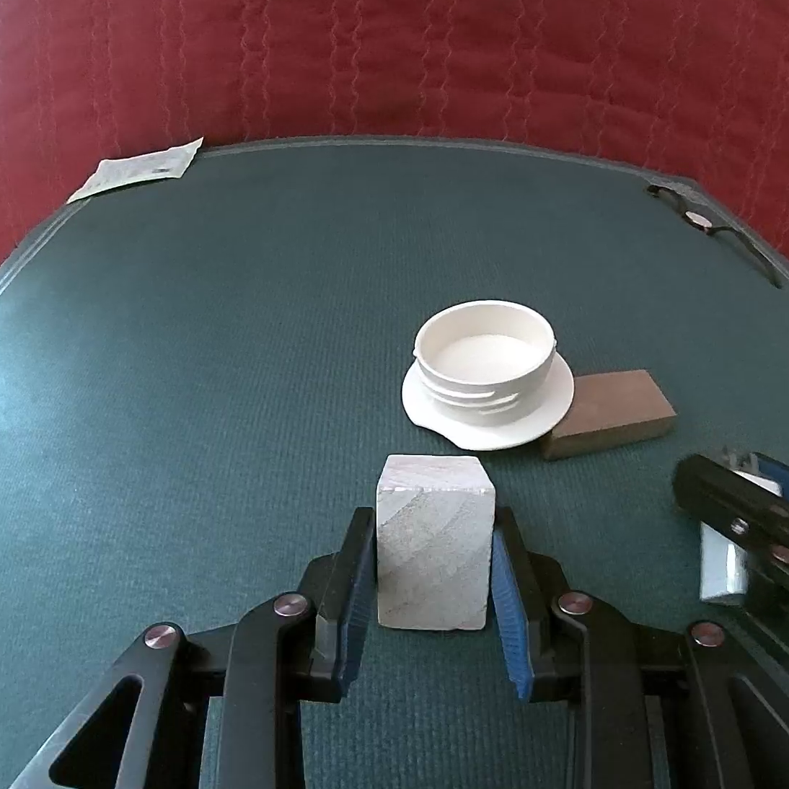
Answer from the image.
The 3D distance between the white lid-like cup @ (485, 357) and the pale stone block @ (433, 503) comes to 68 mm.
Of the two, the white lid-like cup and the pale stone block @ (433, 503), the farther is the white lid-like cup.
Between the brown wooden block @ (616, 409) and the paper slip, the one more in the foreground is the brown wooden block.
The white lid-like cup is approximately 45 mm in width.
The estimated distance from the paper slip @ (172, 161) to the brown wooden block @ (616, 409) is 463 mm.
